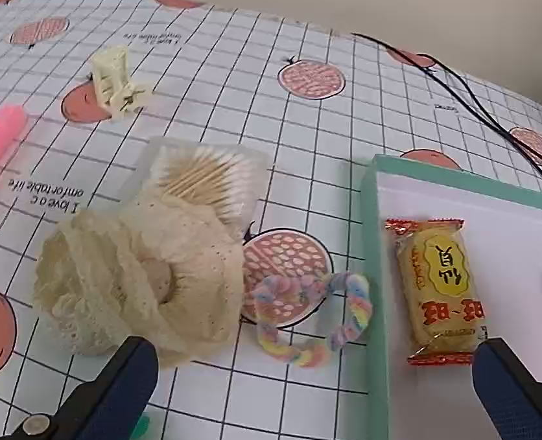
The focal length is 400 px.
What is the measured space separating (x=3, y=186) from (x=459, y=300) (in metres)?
0.319

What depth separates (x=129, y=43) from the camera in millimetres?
370

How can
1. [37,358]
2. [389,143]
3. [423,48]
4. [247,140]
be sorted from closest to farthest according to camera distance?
1. [37,358]
2. [247,140]
3. [389,143]
4. [423,48]

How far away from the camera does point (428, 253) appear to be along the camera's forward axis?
229mm

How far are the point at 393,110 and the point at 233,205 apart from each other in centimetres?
21.2

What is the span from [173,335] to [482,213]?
0.838ft

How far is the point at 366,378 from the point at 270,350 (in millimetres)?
60

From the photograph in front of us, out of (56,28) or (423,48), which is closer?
(56,28)

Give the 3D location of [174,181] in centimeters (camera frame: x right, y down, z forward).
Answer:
(-5.9, -2.3, 23.7)

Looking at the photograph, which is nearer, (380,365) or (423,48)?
(380,365)

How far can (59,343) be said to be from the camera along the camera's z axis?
0.193 meters

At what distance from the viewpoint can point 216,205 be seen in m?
0.233

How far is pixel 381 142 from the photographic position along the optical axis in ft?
1.076

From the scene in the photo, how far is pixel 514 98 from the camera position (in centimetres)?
43.4

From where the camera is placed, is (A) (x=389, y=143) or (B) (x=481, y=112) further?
(B) (x=481, y=112)

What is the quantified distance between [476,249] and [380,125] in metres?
0.142

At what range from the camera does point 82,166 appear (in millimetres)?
267

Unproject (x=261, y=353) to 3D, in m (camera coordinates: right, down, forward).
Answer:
(-0.006, 0.073, 0.209)

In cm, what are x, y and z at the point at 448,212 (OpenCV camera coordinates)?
(13.7, -0.7, 28.8)

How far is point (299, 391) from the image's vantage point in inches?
7.84

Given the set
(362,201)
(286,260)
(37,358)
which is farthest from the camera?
(362,201)

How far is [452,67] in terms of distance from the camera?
44.4 centimetres

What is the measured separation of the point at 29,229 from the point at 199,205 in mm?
126
